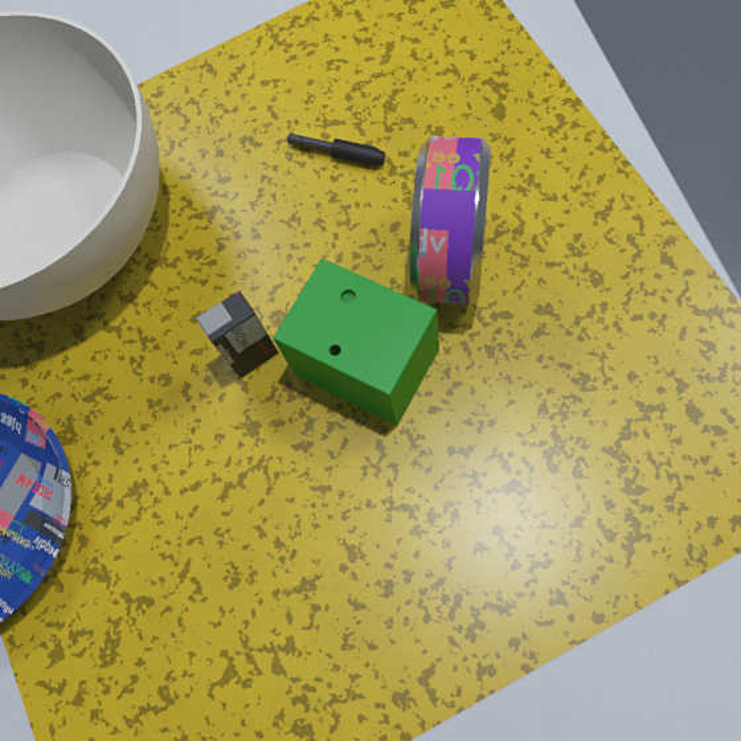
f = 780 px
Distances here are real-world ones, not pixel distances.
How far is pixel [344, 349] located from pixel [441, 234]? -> 7.2 cm
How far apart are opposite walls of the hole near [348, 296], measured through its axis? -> 0.8 cm
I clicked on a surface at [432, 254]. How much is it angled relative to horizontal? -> 53°
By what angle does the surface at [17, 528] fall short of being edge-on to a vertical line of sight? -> 90°
